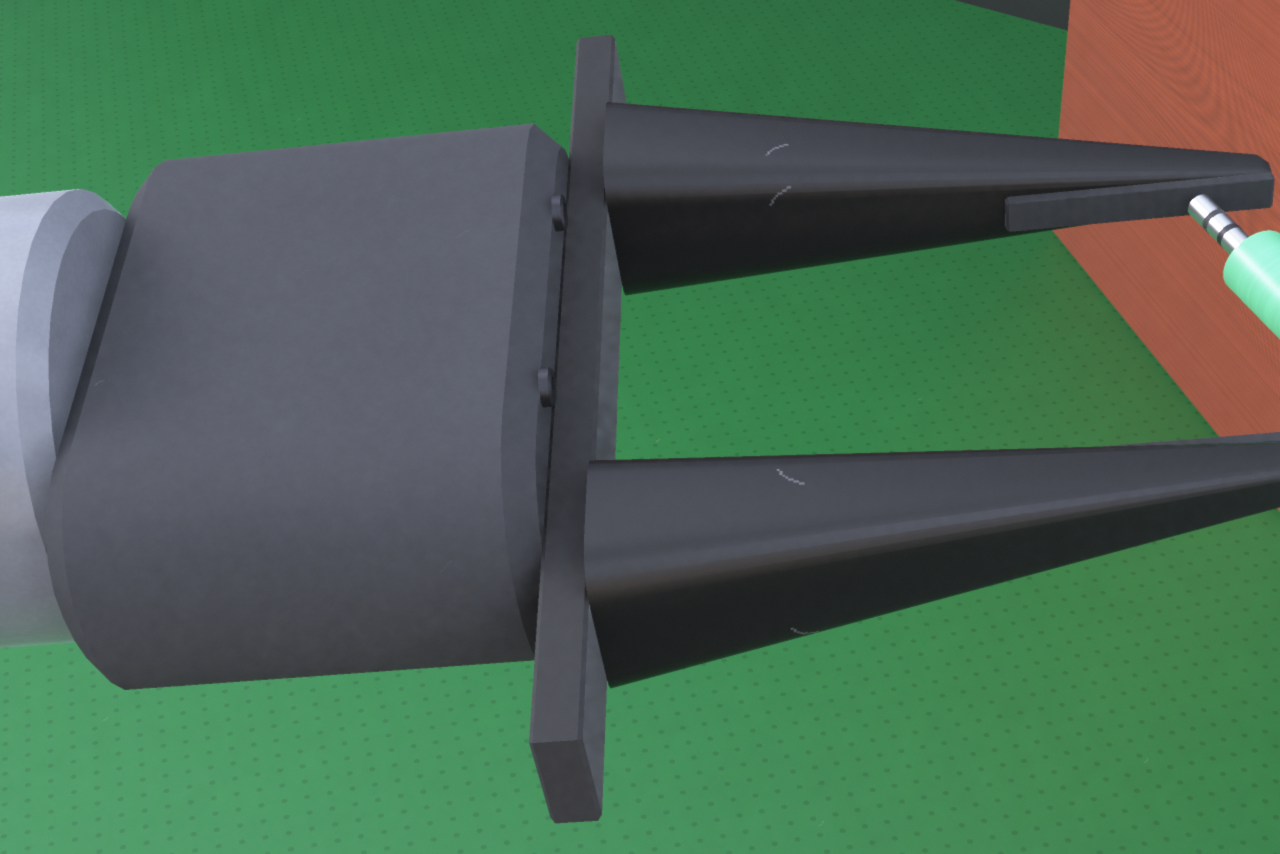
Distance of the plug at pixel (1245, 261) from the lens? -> Around 28.2 cm.
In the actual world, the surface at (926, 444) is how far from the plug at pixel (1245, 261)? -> Close to 176.0 cm.
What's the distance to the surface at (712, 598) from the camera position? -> Roughly 25.3 cm from the viewpoint.
